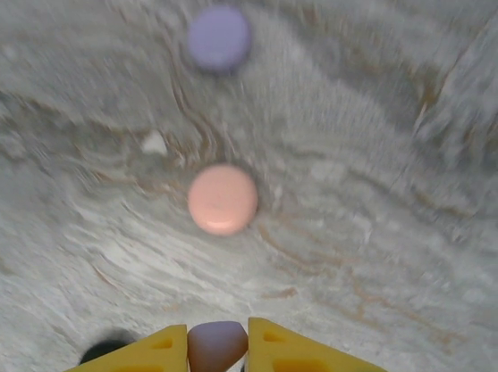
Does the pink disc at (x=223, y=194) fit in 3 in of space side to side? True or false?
true
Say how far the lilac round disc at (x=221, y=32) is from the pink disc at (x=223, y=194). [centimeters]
12.2
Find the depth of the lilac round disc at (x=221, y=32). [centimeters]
25.6
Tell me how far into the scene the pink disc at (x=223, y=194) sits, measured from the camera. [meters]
0.239
